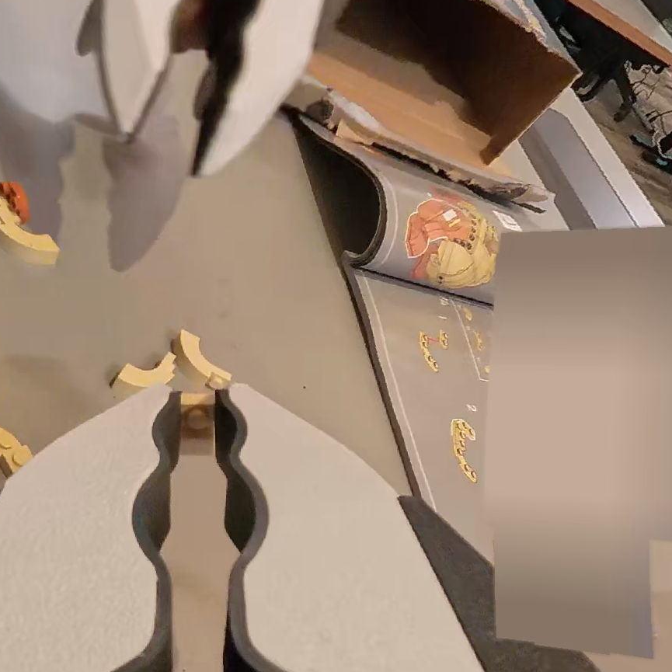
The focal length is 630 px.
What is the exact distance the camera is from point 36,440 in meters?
0.18

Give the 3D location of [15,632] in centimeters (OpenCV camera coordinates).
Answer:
(-3.7, 3.4, 6.2)

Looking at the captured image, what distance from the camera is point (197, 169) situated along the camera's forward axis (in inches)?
8.10

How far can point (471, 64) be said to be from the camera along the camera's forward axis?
61.3 centimetres

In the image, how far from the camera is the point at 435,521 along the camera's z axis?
9.3 cm

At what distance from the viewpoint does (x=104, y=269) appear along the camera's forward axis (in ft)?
0.79

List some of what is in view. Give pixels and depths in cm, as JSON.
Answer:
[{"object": "small tan brick", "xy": [196, 412], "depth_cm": 13.3}]

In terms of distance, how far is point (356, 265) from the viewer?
333mm

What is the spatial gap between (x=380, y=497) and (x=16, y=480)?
5.6 cm

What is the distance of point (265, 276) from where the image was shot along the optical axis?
0.30 m

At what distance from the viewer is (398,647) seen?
71mm

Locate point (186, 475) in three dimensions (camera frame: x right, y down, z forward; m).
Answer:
(-0.052, 0.049, 0.205)
